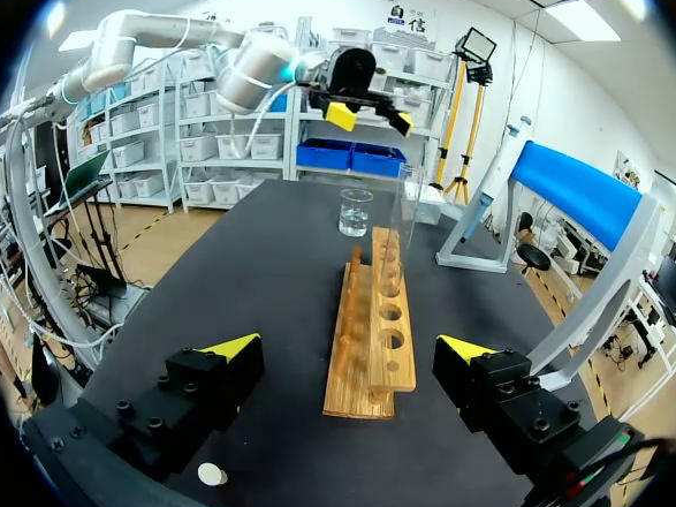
how far apart the point at x=407, y=197 and the point at x=529, y=273
Give it in meters. Return JSON.
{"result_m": 2.43}

the point at x=407, y=197 vs the point at x=551, y=317, which is further away
Return JSON.
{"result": "point at x=551, y=317"}

i need the depth for the point at x=318, y=414
Give it in meters. Return JSON.
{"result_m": 0.20}

distance camera the point at x=214, y=205
Give it in meters. Return JSON.
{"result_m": 2.11}

How far back from the lens is the point at x=306, y=115 (meters)? Return JSON.
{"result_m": 1.64}

What distance is the point at x=529, y=273 from the camera at (meters)? Return JSON.
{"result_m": 1.81}

How far away does the point at x=354, y=129 sit from the point where this was shot (meters)? Return JSON.
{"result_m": 2.13}

